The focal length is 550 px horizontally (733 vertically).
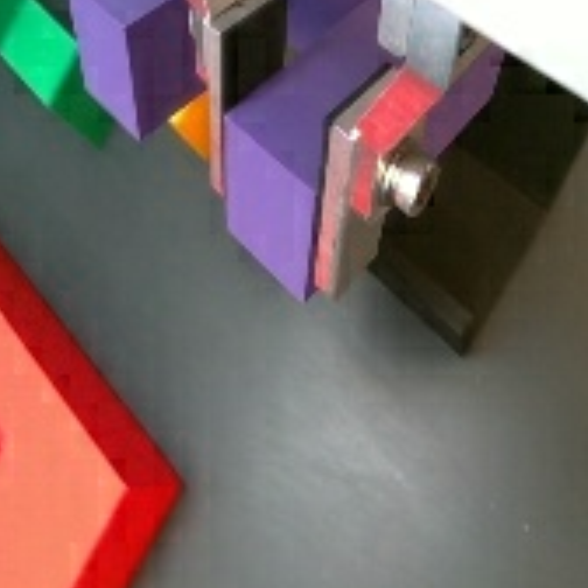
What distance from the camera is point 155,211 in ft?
1.005

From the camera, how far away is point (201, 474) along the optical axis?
10.75 inches

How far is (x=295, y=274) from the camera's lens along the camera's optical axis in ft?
0.469

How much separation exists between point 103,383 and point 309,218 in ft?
0.649

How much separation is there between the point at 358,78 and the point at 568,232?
13.8cm

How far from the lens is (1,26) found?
296 millimetres

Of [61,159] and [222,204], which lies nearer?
[222,204]

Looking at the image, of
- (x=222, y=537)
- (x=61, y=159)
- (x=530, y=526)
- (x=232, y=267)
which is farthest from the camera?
(x=61, y=159)

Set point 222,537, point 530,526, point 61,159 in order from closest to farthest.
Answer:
point 530,526 < point 222,537 < point 61,159

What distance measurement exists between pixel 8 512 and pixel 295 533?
0.133 metres

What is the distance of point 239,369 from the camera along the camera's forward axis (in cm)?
27.6

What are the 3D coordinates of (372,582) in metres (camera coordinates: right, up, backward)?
(0.035, -0.096, -0.242)

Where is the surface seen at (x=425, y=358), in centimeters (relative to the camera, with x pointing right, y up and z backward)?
(5.9, -2.2, -25.2)

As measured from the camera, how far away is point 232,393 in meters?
0.275

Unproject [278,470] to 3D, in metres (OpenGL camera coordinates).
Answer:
(-0.008, -0.064, -0.263)

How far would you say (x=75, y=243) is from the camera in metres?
0.320

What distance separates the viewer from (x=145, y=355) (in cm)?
29.3

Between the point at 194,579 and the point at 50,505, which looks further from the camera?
the point at 194,579

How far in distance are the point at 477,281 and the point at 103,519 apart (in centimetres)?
17.8

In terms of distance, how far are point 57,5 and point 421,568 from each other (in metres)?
0.334

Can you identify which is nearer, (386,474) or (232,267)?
(386,474)

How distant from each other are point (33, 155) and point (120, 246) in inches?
3.42

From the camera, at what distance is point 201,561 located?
0.872 feet
